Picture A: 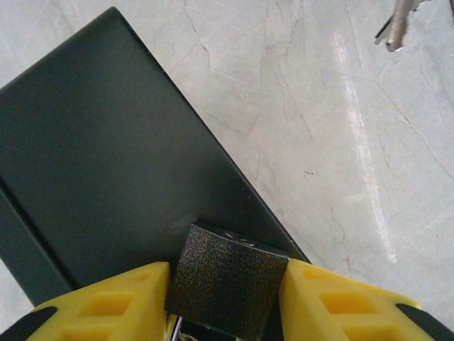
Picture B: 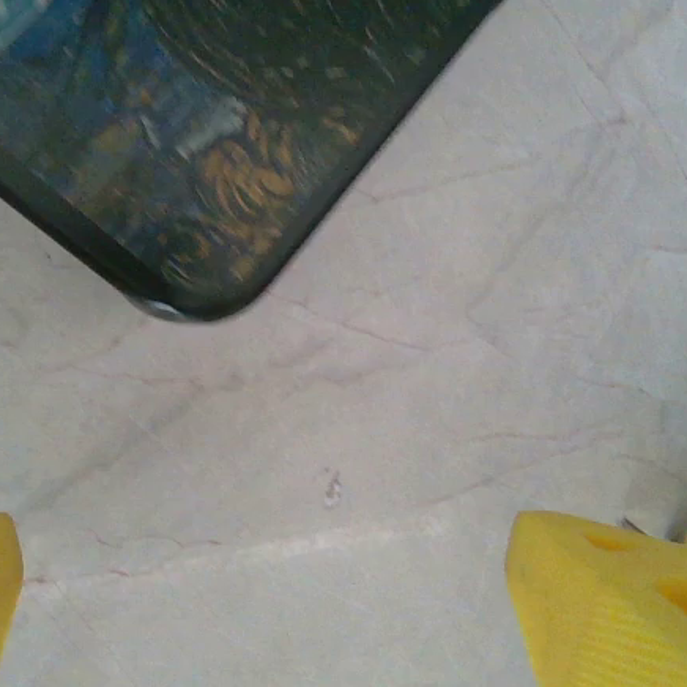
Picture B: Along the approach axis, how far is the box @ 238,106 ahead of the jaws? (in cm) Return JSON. {"result_cm": 3.0}
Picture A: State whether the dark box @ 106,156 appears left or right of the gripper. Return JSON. {"result": "left"}
